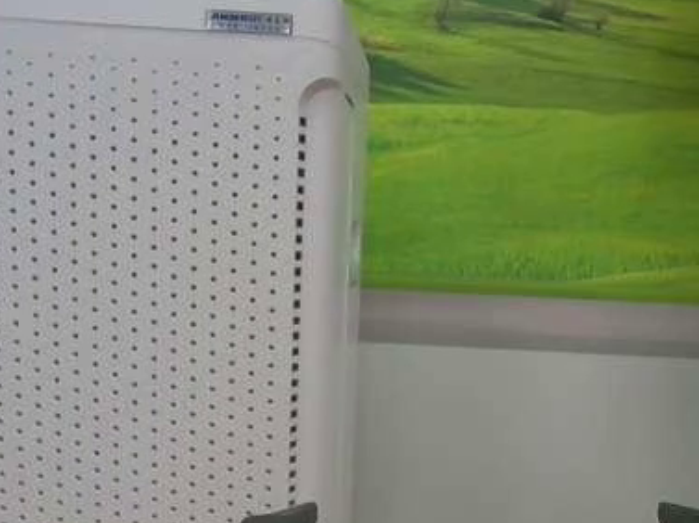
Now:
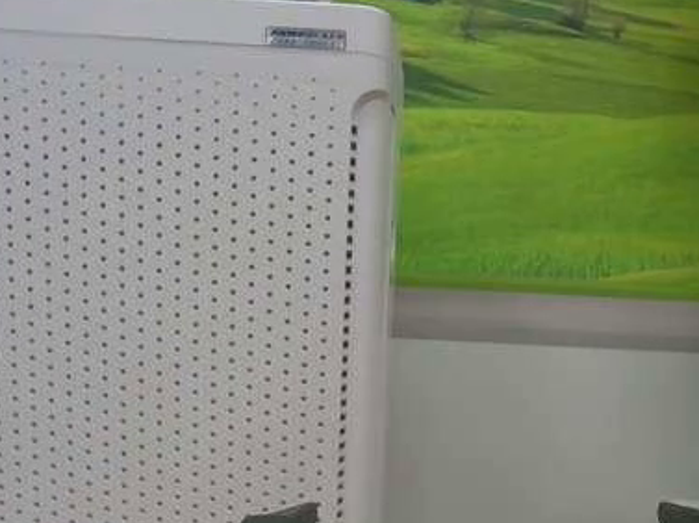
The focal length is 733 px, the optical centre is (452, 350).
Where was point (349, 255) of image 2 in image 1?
[298, 255]
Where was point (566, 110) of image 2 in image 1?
[545, 105]
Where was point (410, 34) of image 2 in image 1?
[383, 26]
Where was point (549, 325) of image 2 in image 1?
[529, 329]
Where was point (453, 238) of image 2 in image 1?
[428, 238]
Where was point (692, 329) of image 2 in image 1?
[677, 333]
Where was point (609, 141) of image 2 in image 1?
[590, 138]
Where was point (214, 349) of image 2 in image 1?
[153, 356]
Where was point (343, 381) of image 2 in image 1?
[293, 390]
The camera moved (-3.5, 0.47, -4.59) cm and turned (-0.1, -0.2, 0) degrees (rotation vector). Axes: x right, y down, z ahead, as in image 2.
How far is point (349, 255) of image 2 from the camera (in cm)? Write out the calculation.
Same point in image 1: (298, 255)
Lens distortion: small
Without the rotation = (298, 255) rotated by (0.1, 0.2, 0) degrees = (301, 254)
Shift in x = 301 - 349 = -48 px
Pixels from centre = 301 - 452 = -151 px
Depth = (focal length × move right - pixels from centre × move ahead) / shift = (733 × (-3.5) - (-151) × (-4.59)) / (-48) = (-2565.5 - 693.09) / (-48) = -3258.59 / (-48) = 67.9 cm
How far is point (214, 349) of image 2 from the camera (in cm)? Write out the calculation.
Same point in image 1: (153, 356)
Lens distortion: small
Without the rotation = (153, 356) rotated by (0.1, 0.2, 0) degrees = (156, 355)
Shift in x = 156 - 214 = -58 px
Pixels from centre = 156 - 452 = -296 px
Depth = (focal length × move right - pixels from centre × move ahead) / shift = (733 × (-3.5) - (-296) × (-4.59)) / (-58) = (-2565.5 - 1358.64) / (-58) = -3924.14 / (-58) = 67.7 cm
